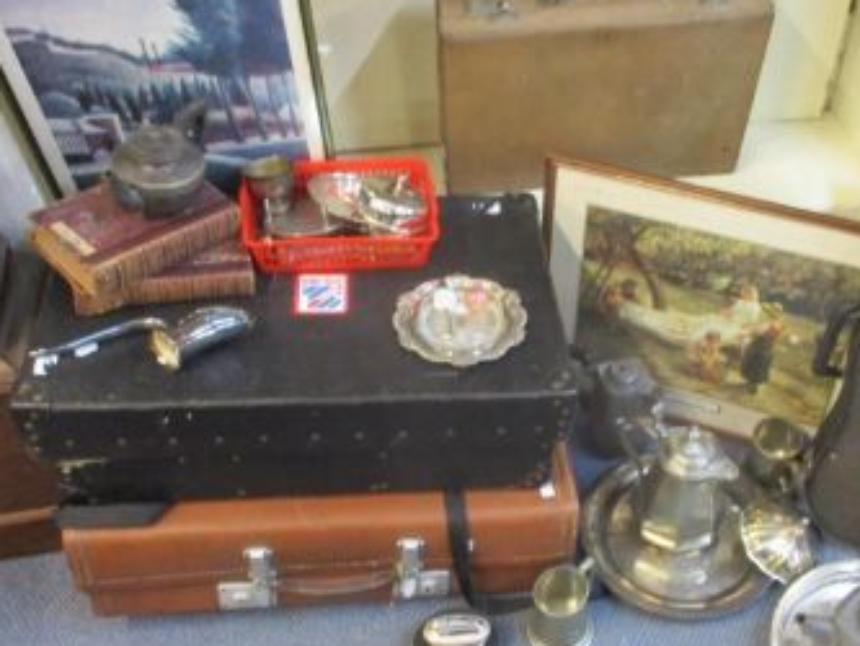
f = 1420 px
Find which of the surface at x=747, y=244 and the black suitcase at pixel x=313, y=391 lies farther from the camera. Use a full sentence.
Looking at the surface at x=747, y=244 and the black suitcase at pixel x=313, y=391, the one further back is the surface at x=747, y=244.
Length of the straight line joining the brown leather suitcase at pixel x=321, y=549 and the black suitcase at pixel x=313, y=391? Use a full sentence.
Going straight from the brown leather suitcase at pixel x=321, y=549 to the black suitcase at pixel x=313, y=391 covers 0.23 m.
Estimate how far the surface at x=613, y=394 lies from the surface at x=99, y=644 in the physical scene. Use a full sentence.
The surface at x=99, y=644 and the surface at x=613, y=394 sit about 0.74 m from each other.
